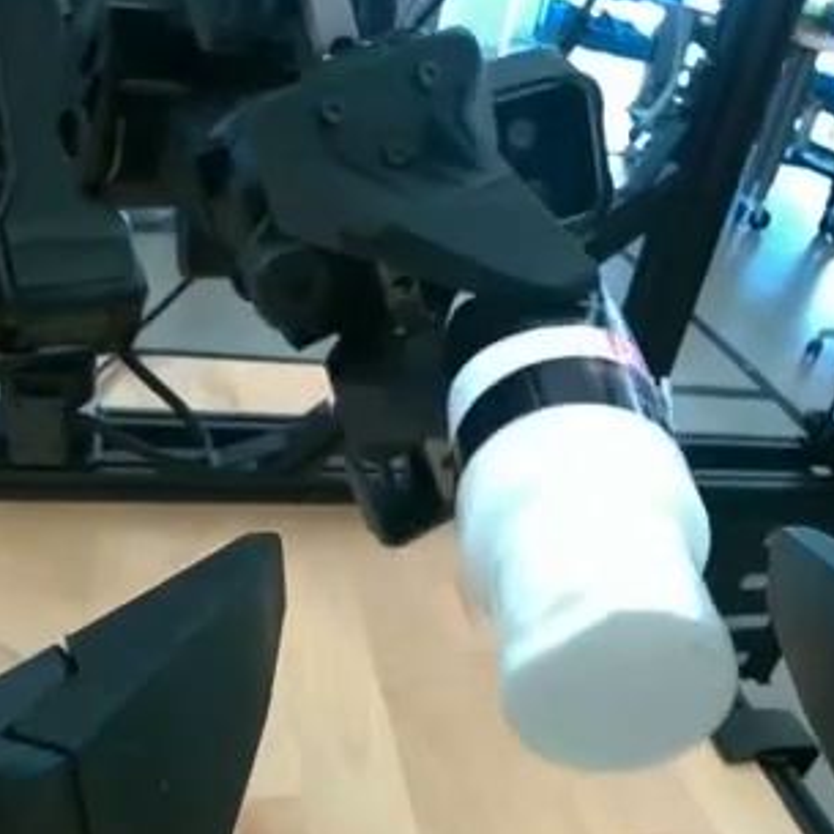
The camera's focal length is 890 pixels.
Ignore everything else; how wide is the white cap (inches)?
1.0 inches or so.
Is the larger white bottle more than 0.7 inches in width? True or false?
true
what is distance of the larger white bottle to the camera
(Unit: inches)
Roughly 4.4 inches from the viewpoint.
the depth at the white cap (inches)?
About 3.9 inches from the camera.
